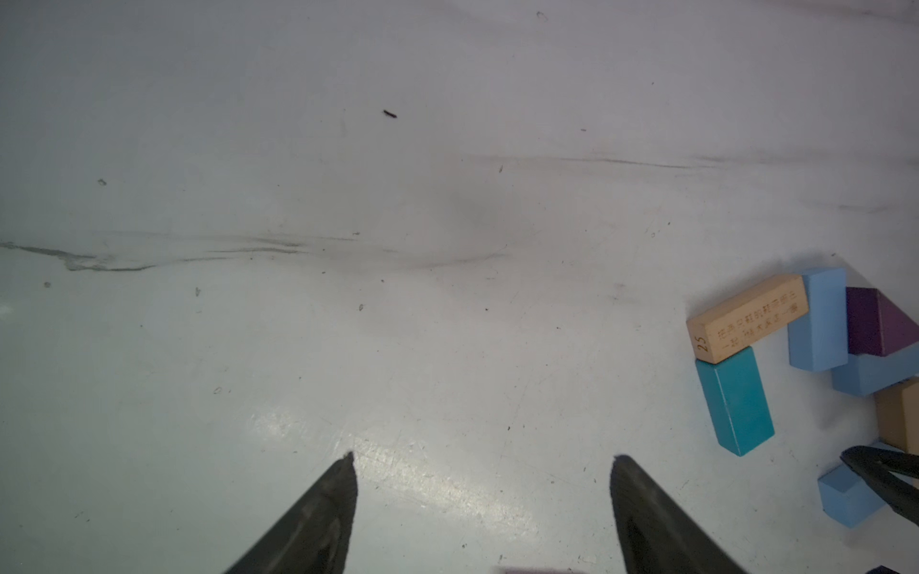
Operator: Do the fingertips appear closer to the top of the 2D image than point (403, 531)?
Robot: yes
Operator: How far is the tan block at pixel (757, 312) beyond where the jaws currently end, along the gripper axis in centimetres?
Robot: ~10.4 centimetres
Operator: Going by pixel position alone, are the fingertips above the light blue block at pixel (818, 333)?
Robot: no
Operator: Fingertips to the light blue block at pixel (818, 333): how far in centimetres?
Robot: ~24.7 centimetres
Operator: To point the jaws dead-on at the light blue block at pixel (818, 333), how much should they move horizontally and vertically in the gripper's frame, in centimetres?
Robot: 22.1 centimetres right / 2.9 centimetres down
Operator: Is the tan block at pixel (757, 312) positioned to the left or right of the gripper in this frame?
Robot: right
